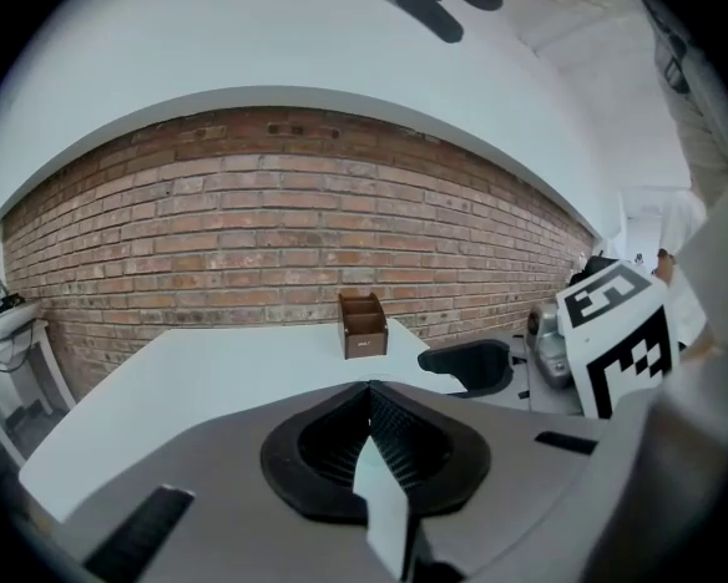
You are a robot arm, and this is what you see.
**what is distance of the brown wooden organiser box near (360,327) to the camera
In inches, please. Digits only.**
17.5

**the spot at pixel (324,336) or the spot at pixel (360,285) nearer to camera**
spot at pixel (324,336)

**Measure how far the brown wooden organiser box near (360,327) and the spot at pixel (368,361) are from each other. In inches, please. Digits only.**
3.3

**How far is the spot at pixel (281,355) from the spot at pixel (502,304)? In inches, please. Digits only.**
41.0

